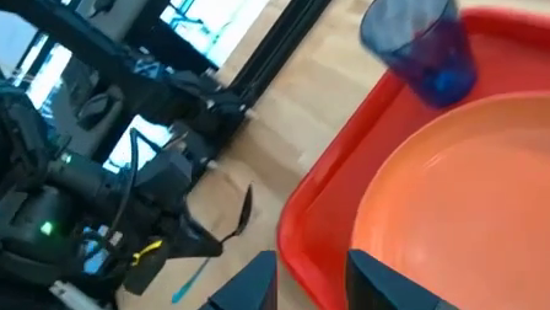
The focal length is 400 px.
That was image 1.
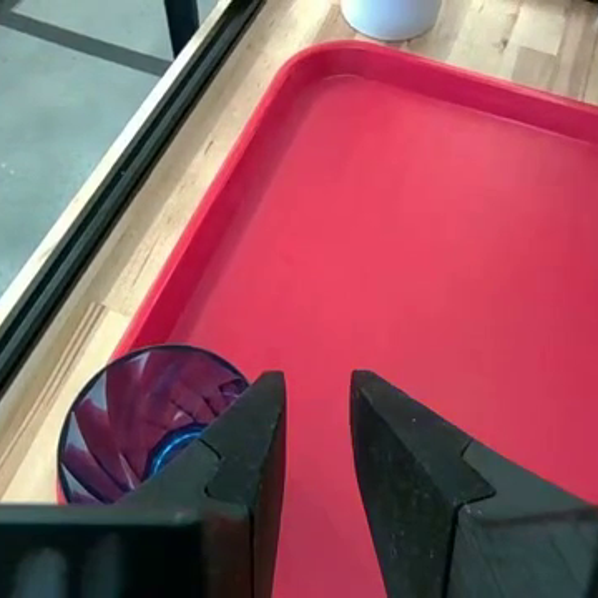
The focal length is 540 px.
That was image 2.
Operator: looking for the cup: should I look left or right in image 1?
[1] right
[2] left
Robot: 1
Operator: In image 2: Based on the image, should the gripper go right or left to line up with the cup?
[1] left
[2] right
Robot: 1
